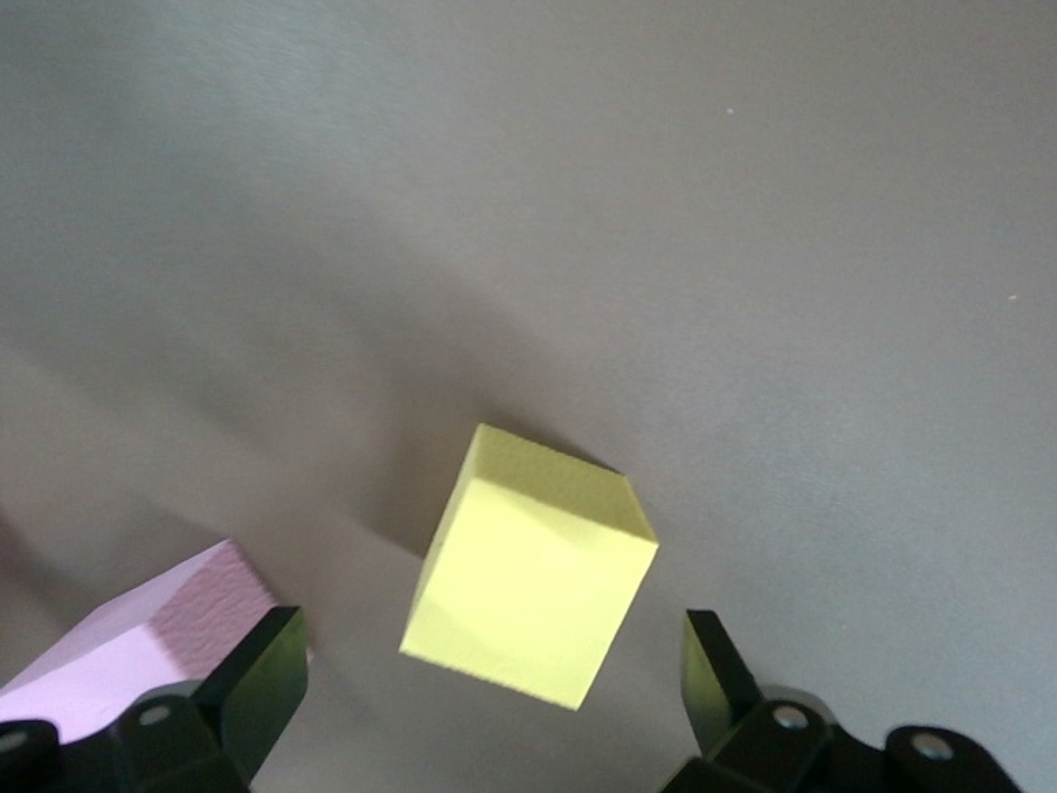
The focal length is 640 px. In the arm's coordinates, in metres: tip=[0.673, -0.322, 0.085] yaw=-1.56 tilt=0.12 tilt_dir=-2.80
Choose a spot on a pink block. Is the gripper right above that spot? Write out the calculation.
Pink block: at (141, 635)
Where the gripper would land: (495, 591)
Gap right in the picture ≈ -0.108 m
Gap up in the picture ≈ -0.012 m
Picture right, in the arm's axes = (cos(yaw), sin(yaw)) = (cos(-1.56), sin(-1.56)) = (0.011, -1.000)
Picture up, in the arm's axes = (-sin(yaw), cos(yaw)) = (1.000, 0.011)
Move = gap right · picture right + gap up · picture up = -0.108 · (0.011, -1.000) + (-0.012) · (1.000, 0.011) = (-0.013, 0.108) m
New position = tip + move = (0.673, -0.322) + (-0.013, 0.108) = (0.660, -0.214) m
Distance to move = √((-0.013)² + 0.108²) = 0.109 m
Lined up (within 0.02 m)? 0.109 ≥ 0.02, so no
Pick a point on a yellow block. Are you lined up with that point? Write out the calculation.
Yellow block: at (530, 585)
Where the gripper would land: (495, 591)
Gap right in the picture ≈ 0.011 m
Gap up in the picture ≈ 0.001 m
Picture right, in the arm's axes = (cos(yaw), sin(yaw)) = (cos(-1.56), sin(-1.56)) = (0.011, -1.000)
Picture up, in the arm's axes = (-sin(yaw), cos(yaw)) = (1.000, 0.011)
Move = gap right · picture right + gap up · picture up = 0.011 · (0.011, -1.000) + 0.001 · (1.000, 0.011) = (0.001, -0.011) m
New position = tip + move = (0.673, -0.322) + (0.001, -0.011) = (0.674, -0.333) m
Distance to move = √(0.001² + (-0.011)²) = 0.011 m
Lined up (within 0.02 m)? 0.011 < 0.02, so yes
